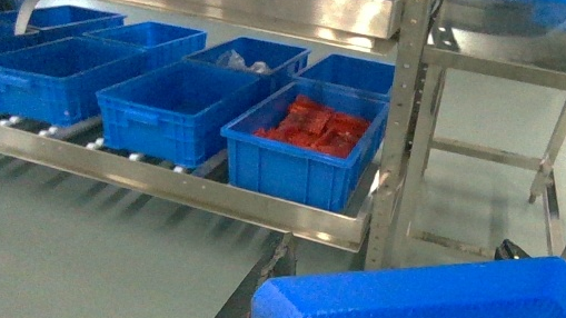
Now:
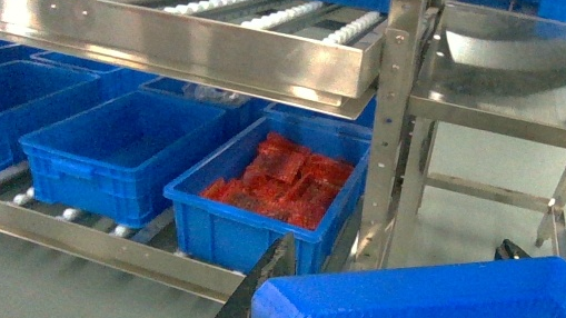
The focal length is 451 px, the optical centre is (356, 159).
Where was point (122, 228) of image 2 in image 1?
[180, 168]
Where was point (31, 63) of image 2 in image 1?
[85, 40]
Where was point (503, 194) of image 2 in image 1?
[499, 154]
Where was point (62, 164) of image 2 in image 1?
[132, 112]
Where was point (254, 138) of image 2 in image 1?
[285, 99]
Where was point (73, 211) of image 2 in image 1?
[138, 156]
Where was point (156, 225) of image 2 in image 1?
[209, 165]
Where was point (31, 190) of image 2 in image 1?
[100, 140]
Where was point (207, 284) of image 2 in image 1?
[254, 210]
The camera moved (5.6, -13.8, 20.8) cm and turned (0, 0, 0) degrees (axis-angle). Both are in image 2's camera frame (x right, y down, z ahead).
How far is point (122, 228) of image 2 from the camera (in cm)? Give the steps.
In image 1: (180, 168)
Lens distortion: small
With the camera's turn undone = (180, 168) rotated by (0, 0, 0) degrees = (180, 168)
Parallax in y = 168 - 228 = -60 px
Pixels from centre = 168 - 159 = 9 px
Depth = (focal length * move down - pixels from centre * move ahead) / parallax = (451 * (-13.8) - 9 * 20.8) / (-60) = (-6223.8 - 187.2) / (-60) = -6411 / (-60) = 106.8 cm
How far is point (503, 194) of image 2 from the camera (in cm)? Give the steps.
In image 1: (499, 154)
Lens distortion: small
With the camera's turn undone = (499, 154) rotated by (0, 0, 0) degrees = (499, 154)
Parallax in y = 154 - 194 = -40 px
Pixels from centre = 154 - 159 = -5 px
Depth = (focal length * move down - pixels from centre * move ahead) / parallax = (451 * (-13.8) - (-5) * 20.8) / (-40) = (-6223.8 - (-104)) / (-40) = -6119.8 / (-40) = 153.0 cm
